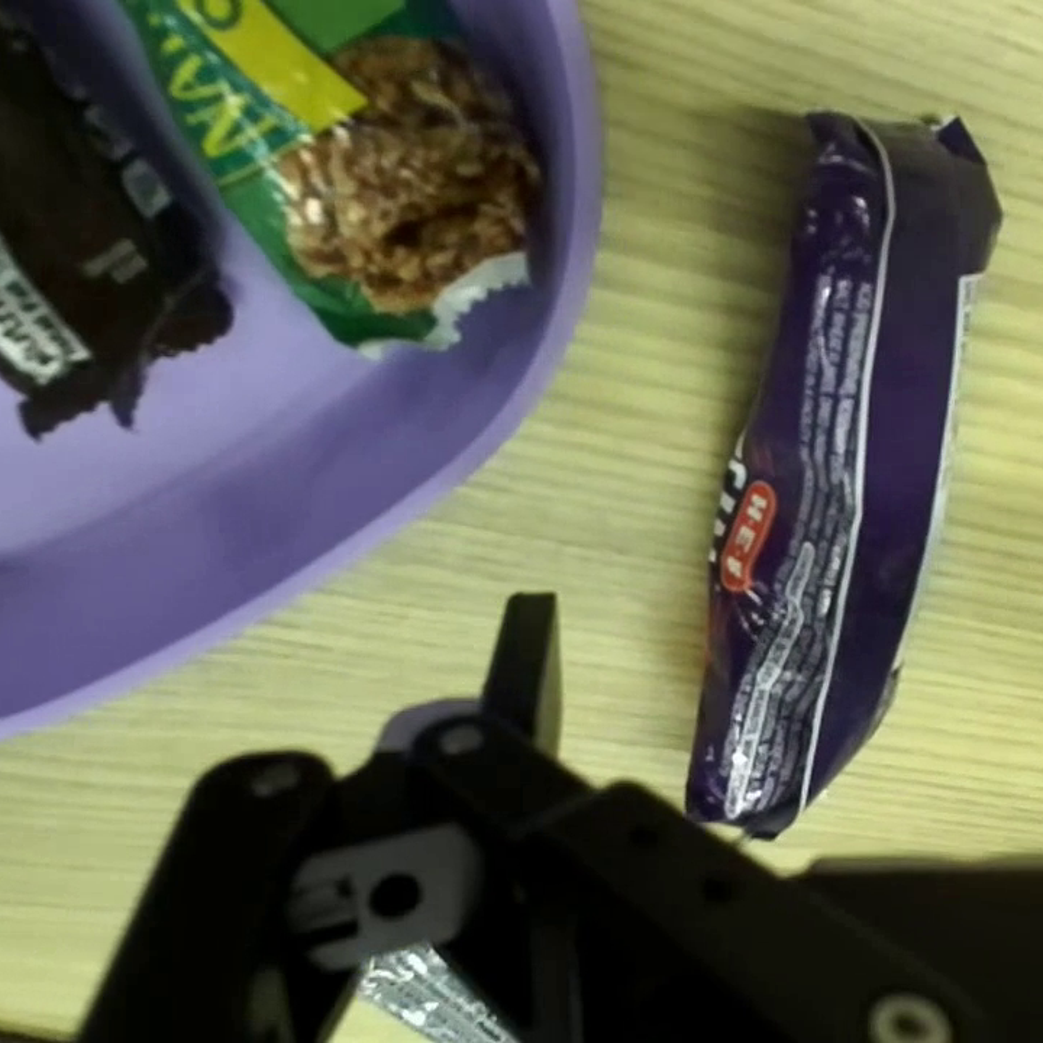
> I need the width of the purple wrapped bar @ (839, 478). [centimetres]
3.6
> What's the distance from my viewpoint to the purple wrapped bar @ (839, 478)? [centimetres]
16.4
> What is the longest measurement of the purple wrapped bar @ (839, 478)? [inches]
5.0
